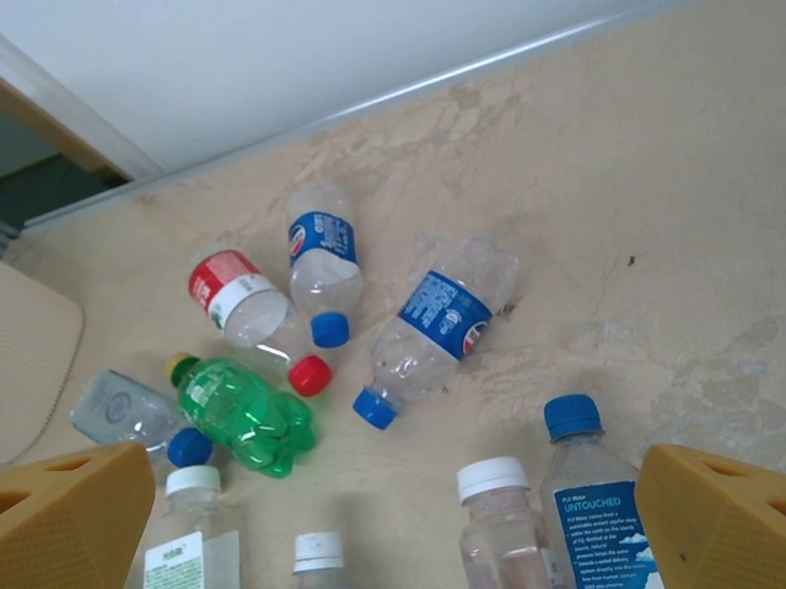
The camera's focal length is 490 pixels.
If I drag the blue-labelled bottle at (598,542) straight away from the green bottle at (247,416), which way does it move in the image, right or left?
right
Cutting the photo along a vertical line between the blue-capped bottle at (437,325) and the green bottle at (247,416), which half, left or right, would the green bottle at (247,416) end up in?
left
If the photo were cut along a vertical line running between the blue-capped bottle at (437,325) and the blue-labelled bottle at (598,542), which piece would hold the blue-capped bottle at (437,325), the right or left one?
left
